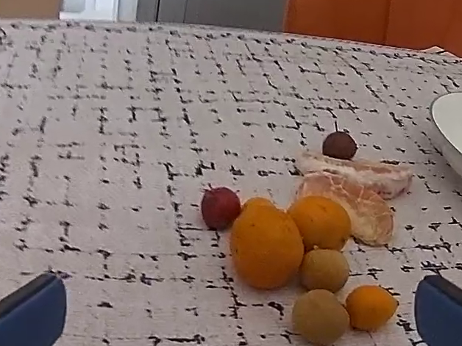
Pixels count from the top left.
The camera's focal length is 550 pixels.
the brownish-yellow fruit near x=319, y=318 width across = 1.0 inches
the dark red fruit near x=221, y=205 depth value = 12.7 inches
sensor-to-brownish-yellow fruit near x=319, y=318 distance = 10.1 inches
